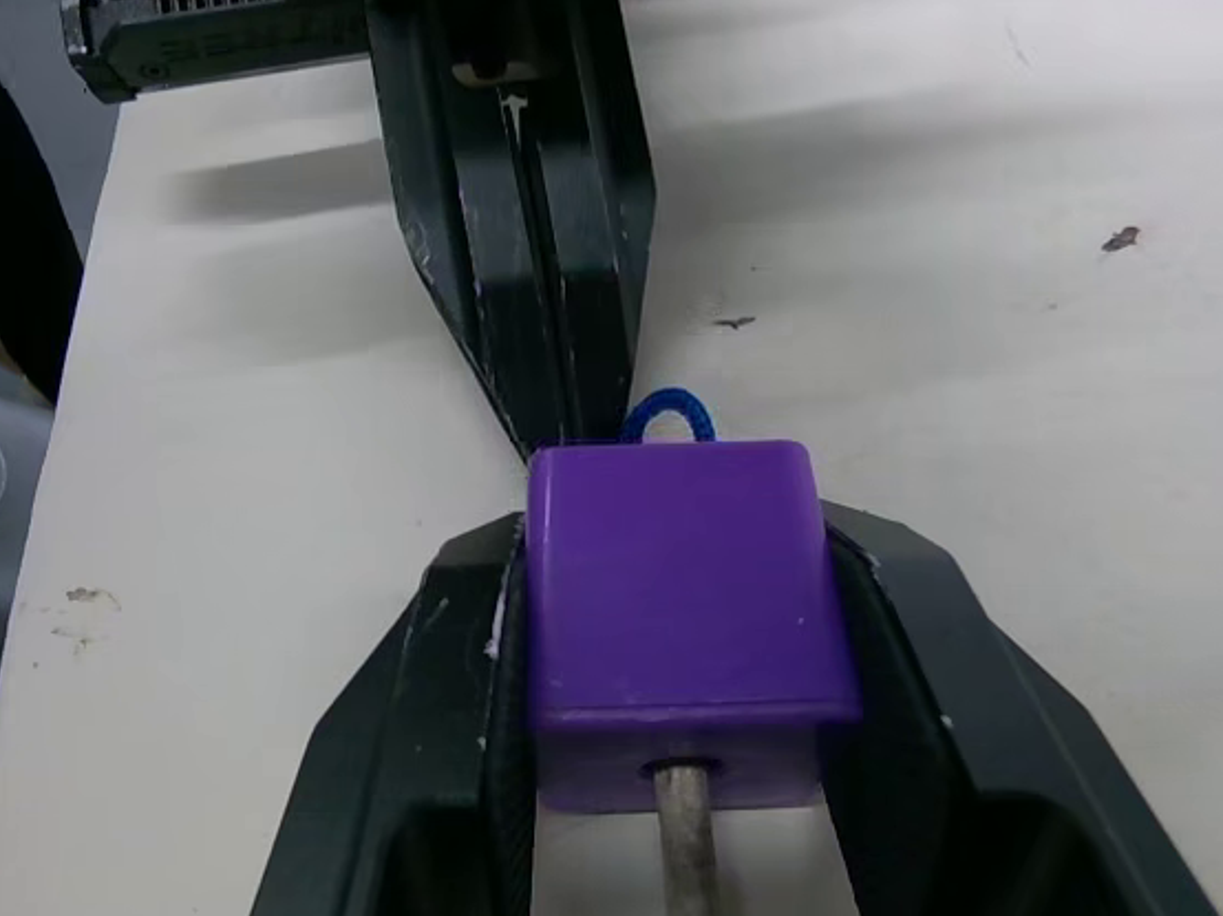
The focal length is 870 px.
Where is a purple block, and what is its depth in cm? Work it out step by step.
Position in the image: (681, 581)
Edge pixels: (686, 445), (696, 758)
Size in the image = sqrt((696 - 686)**2 + (758 - 445)**2) = 313 px
Physical size ~ 3.0 cm
Depth = focal length * physical size / size in the image = 870 * 3.0 / 313 = 8.3 cm
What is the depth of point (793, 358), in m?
0.124
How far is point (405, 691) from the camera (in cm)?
6.6
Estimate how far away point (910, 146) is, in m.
0.146
